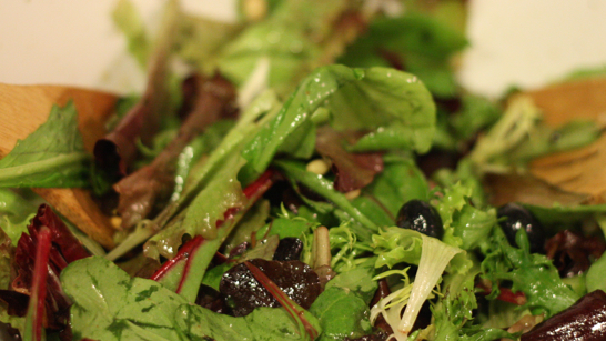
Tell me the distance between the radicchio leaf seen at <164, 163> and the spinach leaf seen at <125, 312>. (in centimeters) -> 6.0
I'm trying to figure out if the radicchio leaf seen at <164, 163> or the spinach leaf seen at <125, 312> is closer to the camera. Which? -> spinach leaf
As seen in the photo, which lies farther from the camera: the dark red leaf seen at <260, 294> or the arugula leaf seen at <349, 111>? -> arugula leaf
